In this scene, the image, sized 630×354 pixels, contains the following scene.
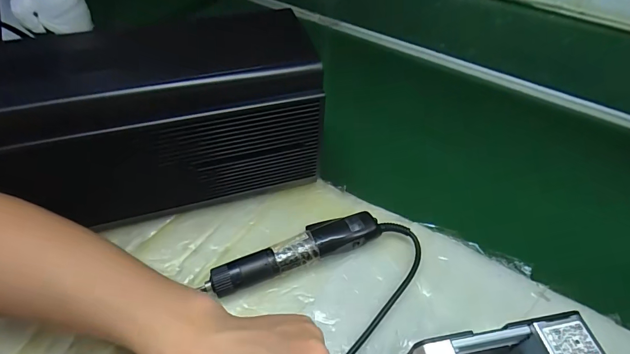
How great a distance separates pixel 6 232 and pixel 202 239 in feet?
0.65

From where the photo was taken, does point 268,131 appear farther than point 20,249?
Yes

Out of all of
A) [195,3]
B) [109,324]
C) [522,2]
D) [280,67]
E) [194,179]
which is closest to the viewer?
[109,324]

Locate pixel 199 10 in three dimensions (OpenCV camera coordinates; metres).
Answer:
(-0.350, -0.508, 1.077)

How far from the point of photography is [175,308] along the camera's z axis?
251mm

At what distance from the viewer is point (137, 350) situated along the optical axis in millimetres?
236

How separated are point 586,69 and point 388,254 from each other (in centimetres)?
76.7

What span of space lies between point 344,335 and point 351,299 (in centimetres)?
4.0

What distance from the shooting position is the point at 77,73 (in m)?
0.34

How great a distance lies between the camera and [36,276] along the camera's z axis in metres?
0.27

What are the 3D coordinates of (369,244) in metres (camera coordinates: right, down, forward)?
(0.066, 0.083, 0.433)

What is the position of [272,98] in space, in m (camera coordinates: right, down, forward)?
(-0.043, -0.079, 0.358)

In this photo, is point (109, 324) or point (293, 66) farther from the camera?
point (293, 66)

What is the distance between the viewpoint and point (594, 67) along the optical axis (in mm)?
826

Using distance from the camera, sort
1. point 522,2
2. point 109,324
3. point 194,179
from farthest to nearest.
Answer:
point 522,2 → point 194,179 → point 109,324

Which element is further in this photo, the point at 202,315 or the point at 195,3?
the point at 195,3

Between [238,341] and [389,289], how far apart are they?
21.0cm

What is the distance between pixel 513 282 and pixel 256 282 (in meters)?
0.29

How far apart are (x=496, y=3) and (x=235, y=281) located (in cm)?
103.8

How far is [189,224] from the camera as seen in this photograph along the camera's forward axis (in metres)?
0.46

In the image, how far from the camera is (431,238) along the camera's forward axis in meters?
0.44

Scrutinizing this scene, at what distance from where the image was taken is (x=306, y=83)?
362 mm

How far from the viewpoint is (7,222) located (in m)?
0.27
